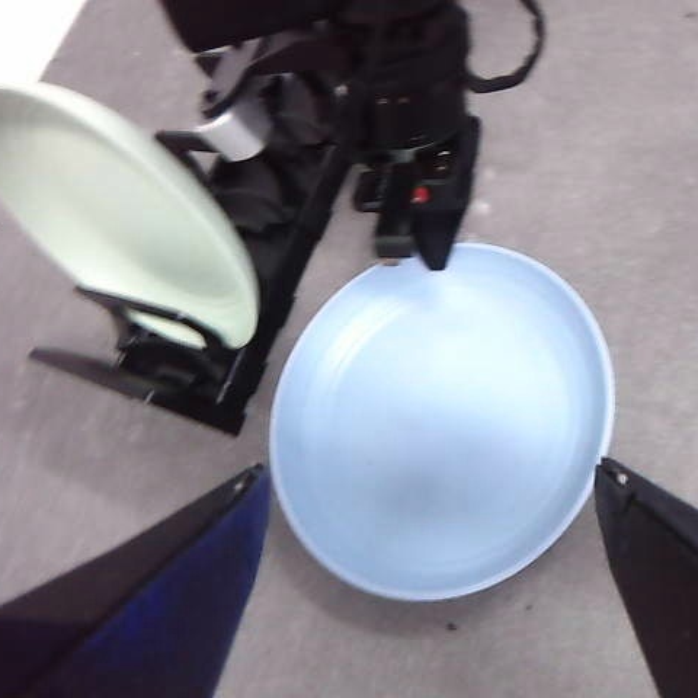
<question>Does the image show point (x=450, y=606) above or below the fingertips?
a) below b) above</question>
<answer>a)</answer>
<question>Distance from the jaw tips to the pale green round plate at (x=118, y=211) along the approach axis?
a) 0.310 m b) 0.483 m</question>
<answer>a)</answer>
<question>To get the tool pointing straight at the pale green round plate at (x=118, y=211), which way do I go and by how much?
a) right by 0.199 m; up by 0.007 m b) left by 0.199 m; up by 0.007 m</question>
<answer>b)</answer>
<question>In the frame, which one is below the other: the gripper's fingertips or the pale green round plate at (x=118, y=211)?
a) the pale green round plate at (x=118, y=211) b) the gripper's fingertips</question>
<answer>b)</answer>
